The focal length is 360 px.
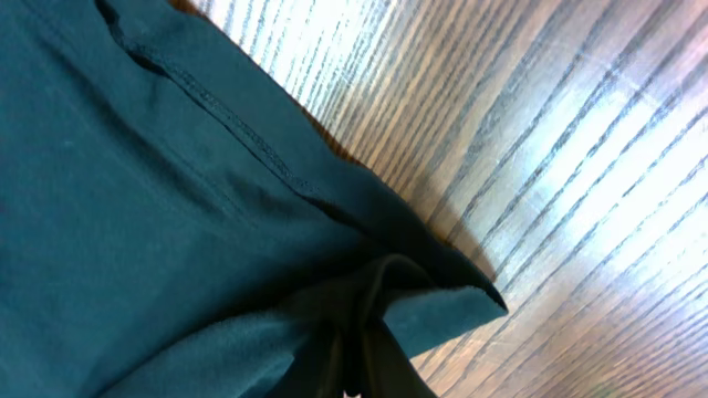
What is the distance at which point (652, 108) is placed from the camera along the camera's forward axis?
10.9 centimetres

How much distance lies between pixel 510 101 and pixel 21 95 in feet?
0.601

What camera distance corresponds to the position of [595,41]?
0.103 meters

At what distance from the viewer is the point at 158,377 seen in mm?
199

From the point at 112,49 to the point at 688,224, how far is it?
0.695 ft

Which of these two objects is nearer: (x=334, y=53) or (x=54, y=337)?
(x=334, y=53)

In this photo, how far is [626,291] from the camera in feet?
0.454

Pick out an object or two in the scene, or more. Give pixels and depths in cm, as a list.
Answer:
- T-shirt (132, 199): 15.5 cm

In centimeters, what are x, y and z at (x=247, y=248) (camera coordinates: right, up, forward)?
(-4.5, -2.2, 15.6)

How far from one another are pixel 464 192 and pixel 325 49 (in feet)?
0.228

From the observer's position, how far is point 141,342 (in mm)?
198

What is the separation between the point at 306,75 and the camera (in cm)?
12.1

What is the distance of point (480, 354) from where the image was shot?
16.6 cm

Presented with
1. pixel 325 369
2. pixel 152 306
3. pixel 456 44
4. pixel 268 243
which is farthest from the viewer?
pixel 152 306

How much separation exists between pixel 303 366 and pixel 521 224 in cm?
10.2

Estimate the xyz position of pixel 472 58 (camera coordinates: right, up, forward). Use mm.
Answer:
(38, 43, 110)

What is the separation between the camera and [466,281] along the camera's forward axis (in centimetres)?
14.6

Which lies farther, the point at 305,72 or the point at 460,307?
the point at 460,307
